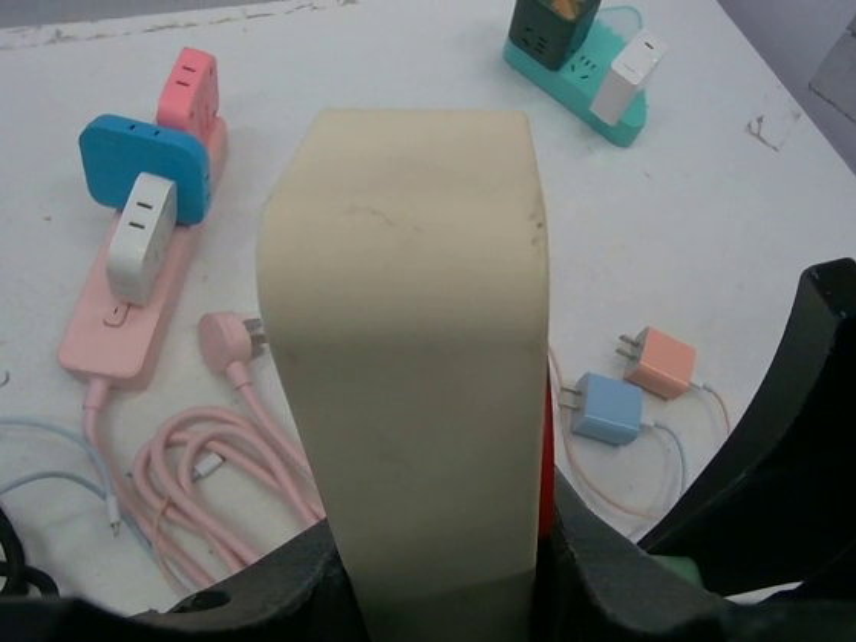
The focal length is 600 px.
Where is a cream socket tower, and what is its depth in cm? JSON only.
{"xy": [406, 351], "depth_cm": 6.1}
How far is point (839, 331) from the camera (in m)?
0.118
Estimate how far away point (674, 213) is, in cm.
54.9
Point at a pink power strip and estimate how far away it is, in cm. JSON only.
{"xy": [124, 324], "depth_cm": 34.2}
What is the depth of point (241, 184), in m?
0.430
